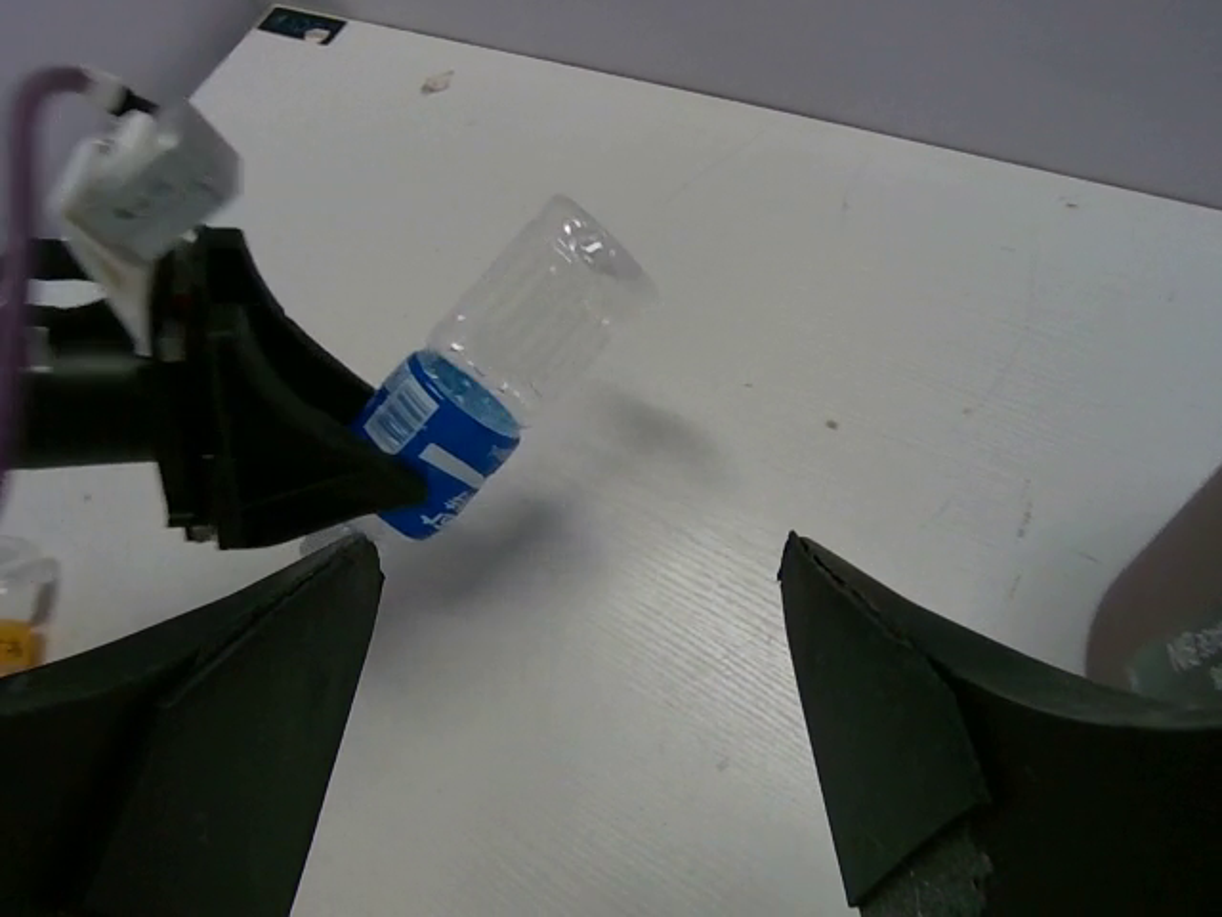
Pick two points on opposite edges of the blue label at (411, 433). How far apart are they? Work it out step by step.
Real size: about 6.2 cm
Endpoints: (373, 398), (476, 492)
Size in the image = sqrt((476 - 373)^2 + (492 - 398)^2) = 139 px
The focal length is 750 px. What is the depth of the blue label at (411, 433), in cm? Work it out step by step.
Distance from the camera = focal length * real size / size in the image = 750 * 6.2 / 139 = 33.5 cm
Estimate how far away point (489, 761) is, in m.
0.398
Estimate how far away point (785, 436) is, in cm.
43.5
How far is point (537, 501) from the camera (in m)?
0.457
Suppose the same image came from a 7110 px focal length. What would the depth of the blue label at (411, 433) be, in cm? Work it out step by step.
Distance from the camera = focal length * real size / size in the image = 7110 * 6.2 / 139 = 317.1 cm
